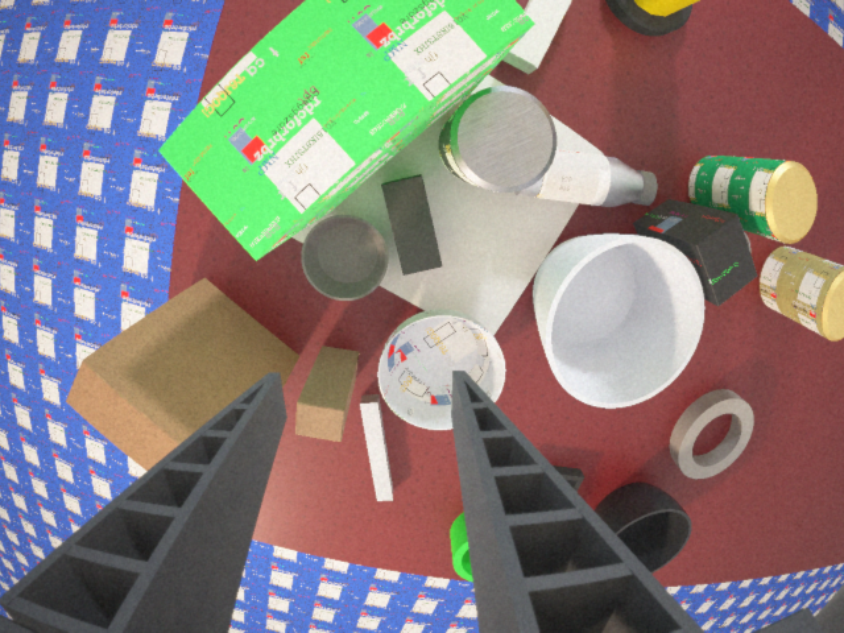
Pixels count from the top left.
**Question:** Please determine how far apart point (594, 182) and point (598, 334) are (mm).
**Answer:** 151

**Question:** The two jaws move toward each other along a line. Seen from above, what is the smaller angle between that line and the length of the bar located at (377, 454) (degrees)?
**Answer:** 85

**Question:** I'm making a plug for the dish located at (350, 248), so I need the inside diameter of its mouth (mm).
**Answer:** 69

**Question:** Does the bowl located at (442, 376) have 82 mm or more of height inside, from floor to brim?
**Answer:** no

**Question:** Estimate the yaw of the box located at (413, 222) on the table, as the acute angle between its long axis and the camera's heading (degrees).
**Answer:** 9

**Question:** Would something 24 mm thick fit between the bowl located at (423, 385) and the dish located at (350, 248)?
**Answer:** yes

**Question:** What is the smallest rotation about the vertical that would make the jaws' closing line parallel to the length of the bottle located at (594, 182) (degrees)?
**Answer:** 4

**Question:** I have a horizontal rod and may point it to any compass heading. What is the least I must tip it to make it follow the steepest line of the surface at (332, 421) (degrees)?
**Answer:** 0

